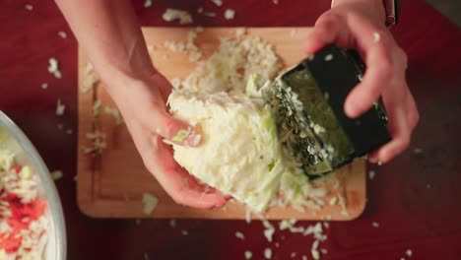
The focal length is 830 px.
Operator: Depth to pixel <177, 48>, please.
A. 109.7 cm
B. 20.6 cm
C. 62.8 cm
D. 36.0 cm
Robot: A
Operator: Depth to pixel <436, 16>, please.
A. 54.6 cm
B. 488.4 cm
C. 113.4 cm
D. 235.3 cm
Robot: C
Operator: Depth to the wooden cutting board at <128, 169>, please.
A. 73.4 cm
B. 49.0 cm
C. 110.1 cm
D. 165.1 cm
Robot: C
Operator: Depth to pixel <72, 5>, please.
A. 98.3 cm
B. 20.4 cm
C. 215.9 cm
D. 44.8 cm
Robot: A
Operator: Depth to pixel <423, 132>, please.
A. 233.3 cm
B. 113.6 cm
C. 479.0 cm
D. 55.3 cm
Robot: B
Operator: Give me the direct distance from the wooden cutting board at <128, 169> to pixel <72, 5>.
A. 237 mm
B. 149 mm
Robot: A
